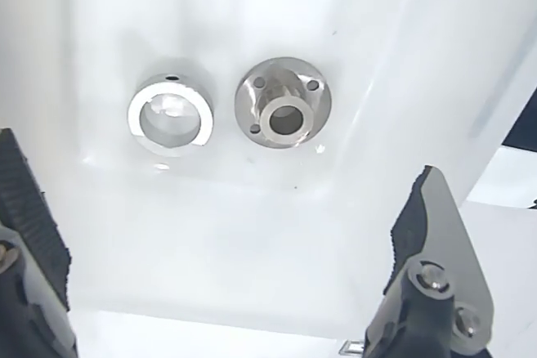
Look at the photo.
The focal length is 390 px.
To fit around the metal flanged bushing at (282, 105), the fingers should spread 54mm.
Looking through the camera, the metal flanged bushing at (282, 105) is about 210mm away.
